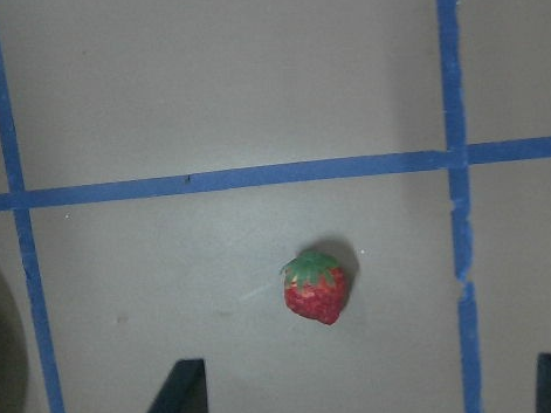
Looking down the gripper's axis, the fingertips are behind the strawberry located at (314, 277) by 0.103 metres.
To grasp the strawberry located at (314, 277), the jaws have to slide left.
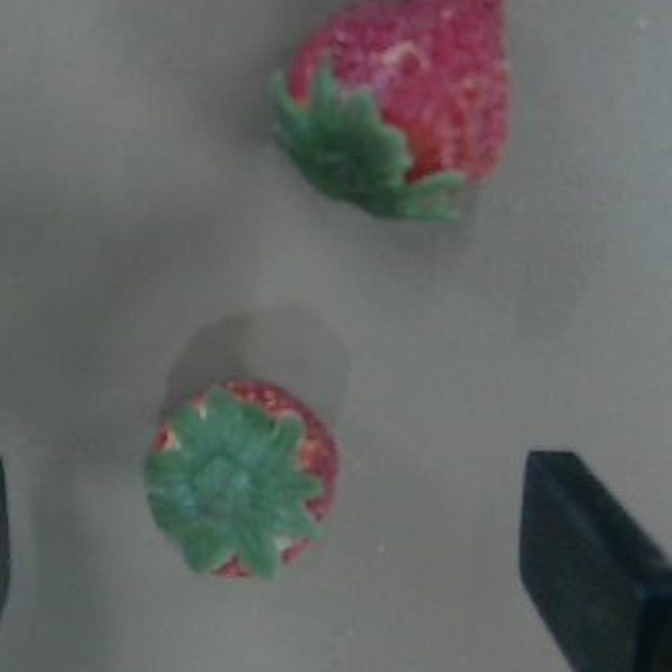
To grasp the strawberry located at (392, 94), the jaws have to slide right.
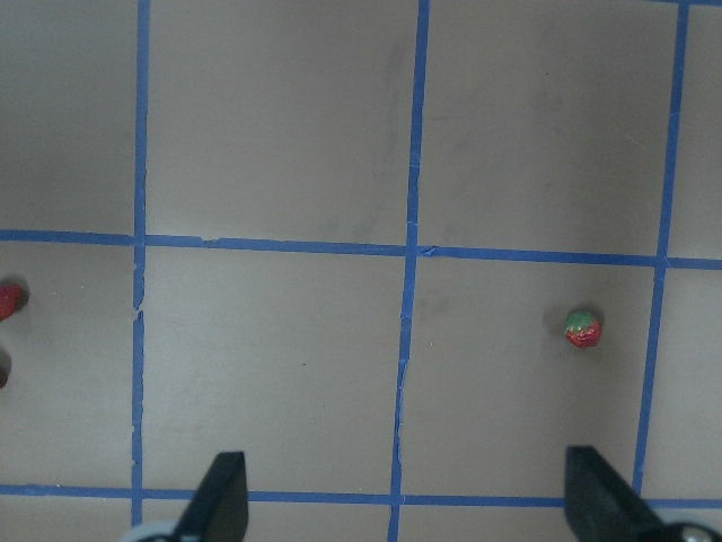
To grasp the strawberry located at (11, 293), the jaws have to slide left.
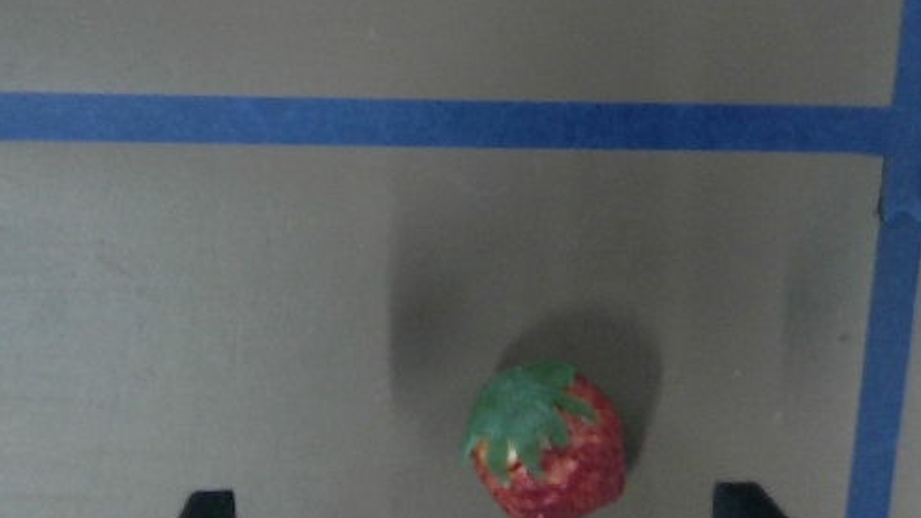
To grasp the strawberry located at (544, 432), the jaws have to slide right.
